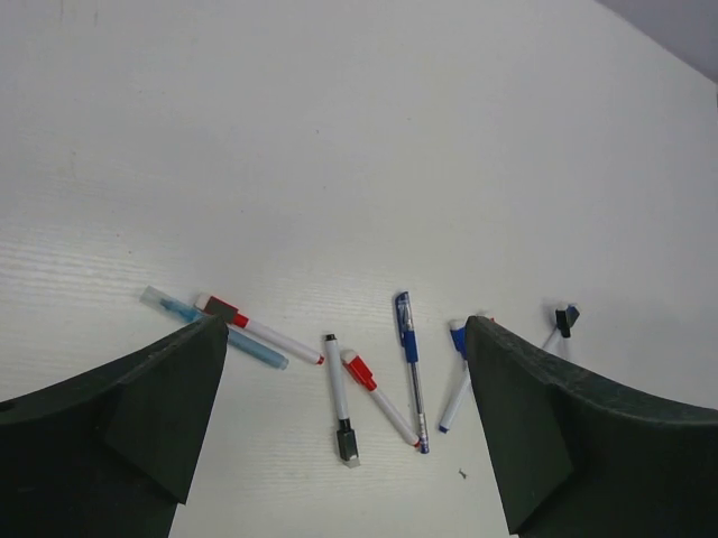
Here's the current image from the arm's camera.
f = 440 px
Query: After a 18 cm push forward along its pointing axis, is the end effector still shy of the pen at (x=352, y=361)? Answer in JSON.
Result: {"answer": false}
